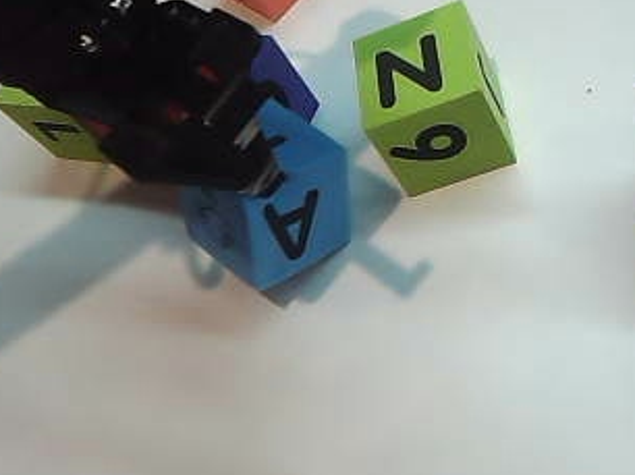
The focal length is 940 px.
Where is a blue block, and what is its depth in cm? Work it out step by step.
Location: (268, 239)
Edge pixels: (220, 262), (336, 143)
Span in the image = √((336 - 220)² + (262 - 143)²) = 166 px
Physical span ≈ 7.0 cm
Distance from the camera = focal length × physical span / span in the image = 940 × 7.0 / 166 = 39.6 cm
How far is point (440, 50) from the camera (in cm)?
37.6
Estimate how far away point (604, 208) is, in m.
0.368
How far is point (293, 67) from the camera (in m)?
0.438
